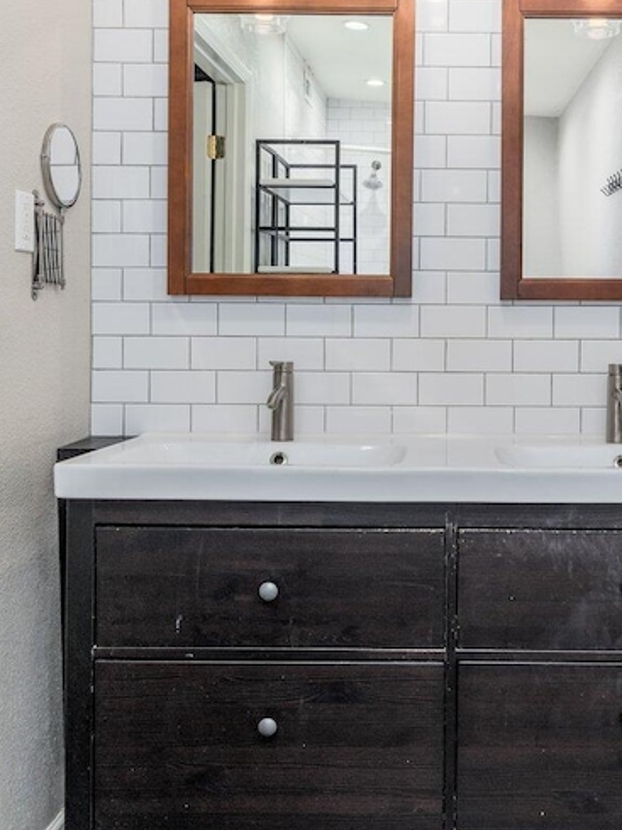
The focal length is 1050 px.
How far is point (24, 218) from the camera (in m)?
2.061
